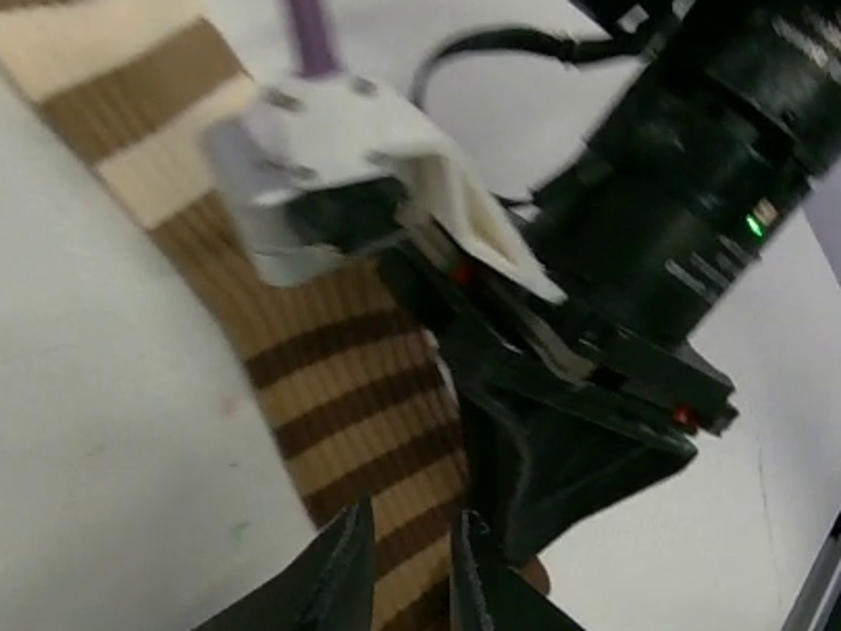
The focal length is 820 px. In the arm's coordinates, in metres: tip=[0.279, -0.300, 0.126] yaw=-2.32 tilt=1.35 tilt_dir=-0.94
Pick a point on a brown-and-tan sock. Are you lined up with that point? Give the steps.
Brown-and-tan sock: at (86, 11)
Where the gripper would land if lowered vertically: (168, 609)
Gap right in the picture ~ -0.060 m
Gap up in the picture ~ 0.174 m
Picture right, in the arm's axes = (cos(yaw), sin(yaw)) = (cos(-2.32), sin(-2.32)) = (-0.681, -0.732)
Picture up, in the arm's axes = (-sin(yaw), cos(yaw)) = (0.732, -0.681)
Move = gap right * picture right + gap up * picture up = -0.060 * (-0.681, -0.732) + 0.174 * (0.732, -0.681) = (0.168, -0.075) m
Goal = tip + move = (0.279, -0.300) + (0.168, -0.075) = (0.447, -0.375) m
Distance to move = sqrt(0.168**2 + (-0.075)**2) = 0.184 m
Lined up (within 0.02 m)? 0.184 >= 0.02, so no
